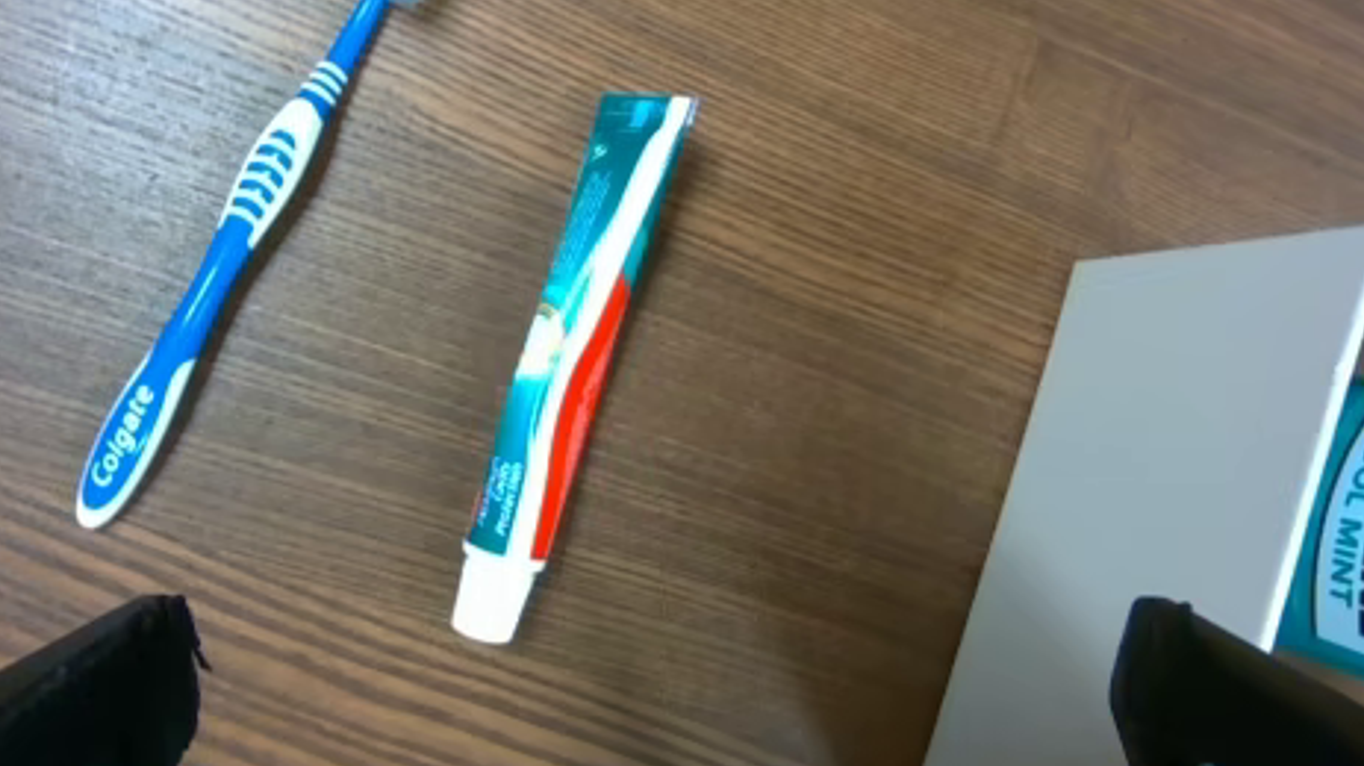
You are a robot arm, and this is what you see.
Check the length of the toothpaste. (Unit: inches) No need to be exact.
Answer: Approximately 6 inches.
